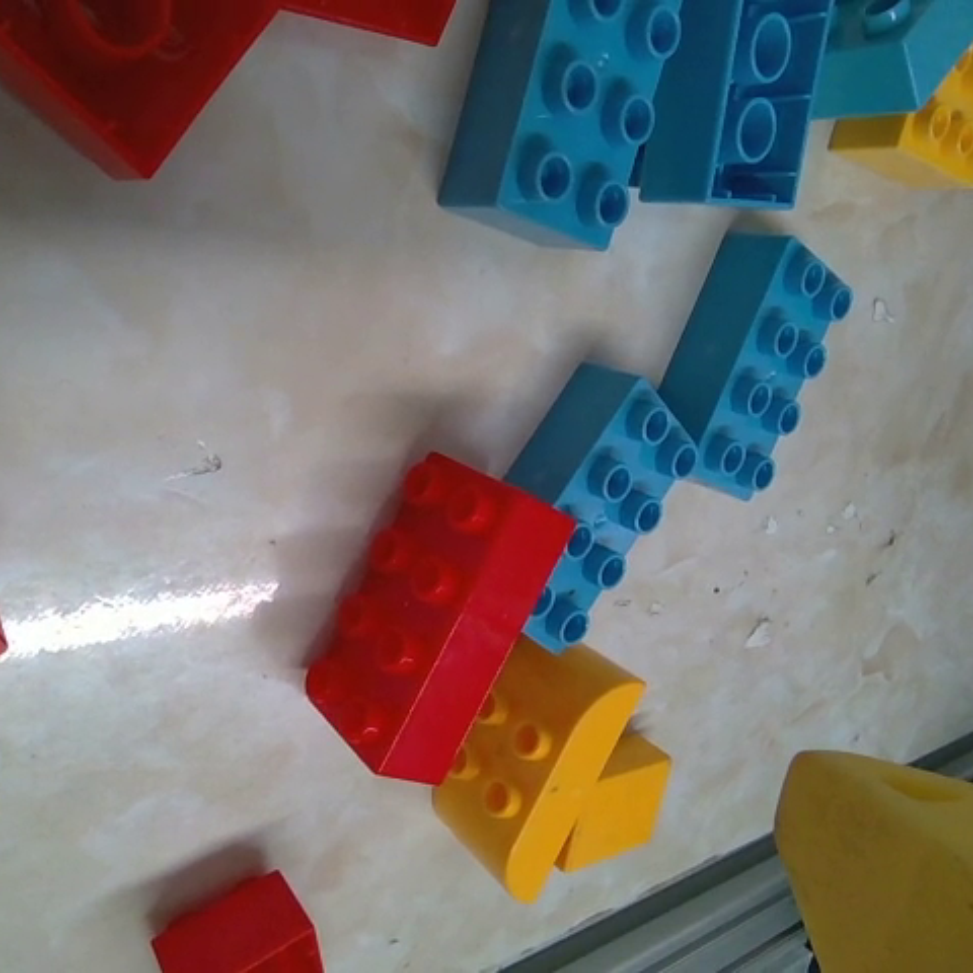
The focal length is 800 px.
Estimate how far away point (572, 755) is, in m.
0.190
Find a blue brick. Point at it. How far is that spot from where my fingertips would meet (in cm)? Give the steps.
Where the fingertips would meet: pixel (384, 784), depth ~ 9.4 cm
Blue brick: pixel (556, 122), depth ~ 14.8 cm
Forward = object depth - fingertip depth = 14.8 - 9.4 = 5.4 cm
Right of the fingertips ~ 3.2 cm
Down from the fingertips ~ -10.3 cm
Distance = sqrt(forward**2 + right**2 + down**2) = sqrt(5.4**2 + 3.2**2 + (-10.3)**2) = 12.1 cm
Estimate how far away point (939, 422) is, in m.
0.303
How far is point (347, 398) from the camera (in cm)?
16.5
